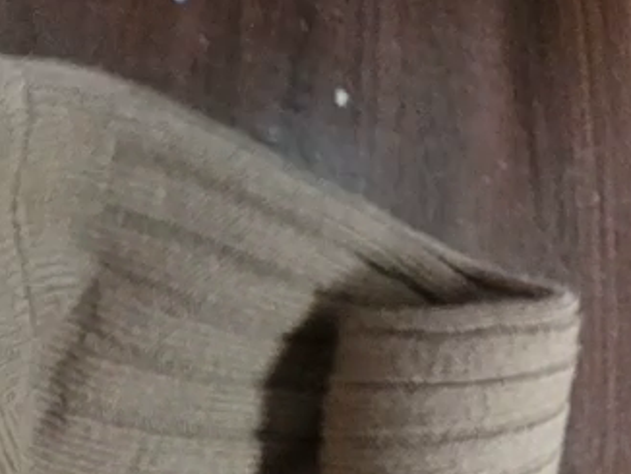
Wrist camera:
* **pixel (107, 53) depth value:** 7.2 cm.
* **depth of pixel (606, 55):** 13.3 cm.
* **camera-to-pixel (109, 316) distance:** 6.3 cm.
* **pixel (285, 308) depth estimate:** 7.2 cm.
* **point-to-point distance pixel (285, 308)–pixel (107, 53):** 3.6 cm.
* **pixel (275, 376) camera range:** 7.2 cm.
